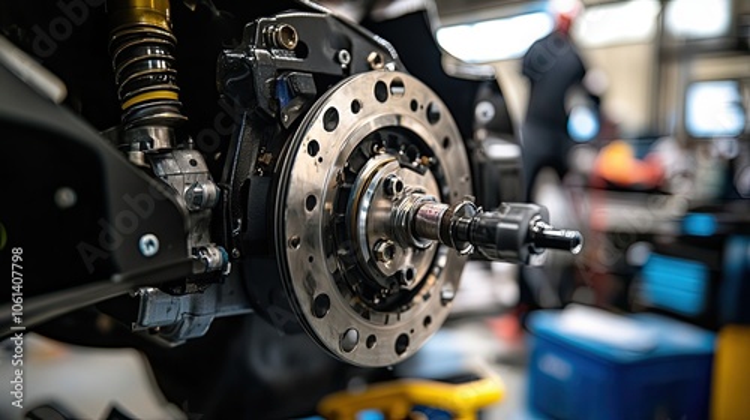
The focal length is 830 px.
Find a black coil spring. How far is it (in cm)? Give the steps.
Location: (146, 75)
Endpoints: (137, 26), (156, 123)
Span in the image = √((156 - 137)² + (123 - 26)²) = 99 px
Actual span ≈ 10.5 cm
Distance from the camera = focal length × actual span / span in the image = 830 × 10.5 / 99 = 88.0 cm
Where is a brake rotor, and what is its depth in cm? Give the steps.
Location: (362, 221)
Endpoints: (359, 365), (380, 71)
Span in the image = √((380 - 359)² + (365 - 71)²) = 295 px
Actual span ≈ 32.7 cm
Distance from the camera = focal length × actual span / span in the image = 830 × 32.7 / 295 = 92.0 cm
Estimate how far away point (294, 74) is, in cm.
88.6
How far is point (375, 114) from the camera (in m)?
0.928
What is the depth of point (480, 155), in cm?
114.3
